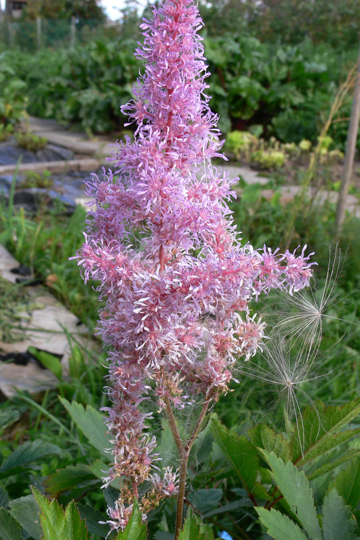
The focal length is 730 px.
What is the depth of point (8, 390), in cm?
43.1
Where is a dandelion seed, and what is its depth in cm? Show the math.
Position in the image: (284, 373)
Opposite edges: (268, 336), (303, 451)
Size in pixels = √((303 - 268)² + (451 - 336)²) = 120 px
True size ≈ 4.9 cm
Distance from the camera = focal length · true size / size in pixels = 730 · 4.9 / 120 = 29.8 cm
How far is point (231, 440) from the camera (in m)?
0.304
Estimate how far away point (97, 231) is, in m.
0.291
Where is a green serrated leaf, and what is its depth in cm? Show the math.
Position in the image: (237, 453)
Opposite edges: (213, 418), (255, 480)
Size in pixels = √((255 - 213)² + (480 - 418)²) = 75 px
True size ≈ 3.1 cm
Distance from the camera = focal length · true size / size in pixels = 730 · 3.1 / 75 = 30.2 cm
